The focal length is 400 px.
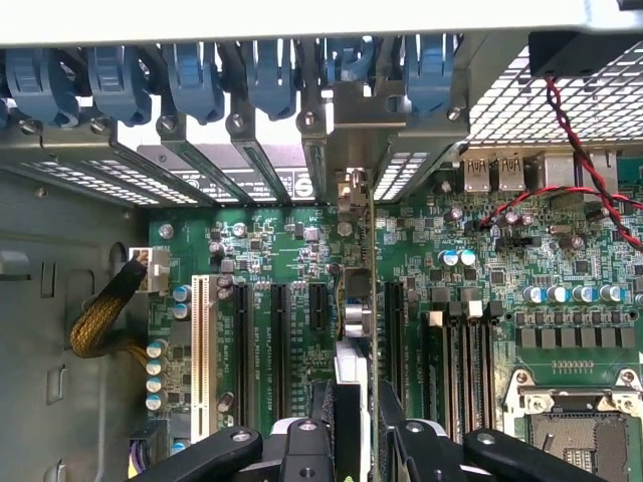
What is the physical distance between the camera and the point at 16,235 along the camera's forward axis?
0.139 m

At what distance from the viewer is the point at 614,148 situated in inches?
7.34

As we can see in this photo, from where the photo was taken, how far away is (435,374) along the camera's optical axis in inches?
8.23

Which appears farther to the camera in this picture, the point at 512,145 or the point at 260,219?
the point at 260,219

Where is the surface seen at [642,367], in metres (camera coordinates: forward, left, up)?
(0.209, -0.172, -0.065)

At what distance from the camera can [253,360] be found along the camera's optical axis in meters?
0.216

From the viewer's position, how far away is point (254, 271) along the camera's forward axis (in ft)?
0.723

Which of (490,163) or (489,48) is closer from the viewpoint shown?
(489,48)

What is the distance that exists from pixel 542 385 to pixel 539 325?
0.032 m

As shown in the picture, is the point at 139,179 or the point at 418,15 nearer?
the point at 418,15

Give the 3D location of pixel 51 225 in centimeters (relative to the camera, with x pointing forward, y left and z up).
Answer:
(15.7, 10.8, 0.8)

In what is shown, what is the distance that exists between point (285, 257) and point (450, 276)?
91mm

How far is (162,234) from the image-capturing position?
0.222 m

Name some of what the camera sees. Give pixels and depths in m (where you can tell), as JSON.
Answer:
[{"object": "graphics card", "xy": [358, 312]}, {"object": "main board", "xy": [481, 301], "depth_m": 0.197}]

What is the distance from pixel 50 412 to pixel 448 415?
18.3 cm

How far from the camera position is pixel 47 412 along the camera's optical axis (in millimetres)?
153

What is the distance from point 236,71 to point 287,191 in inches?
3.80

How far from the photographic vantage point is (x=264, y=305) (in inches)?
8.61
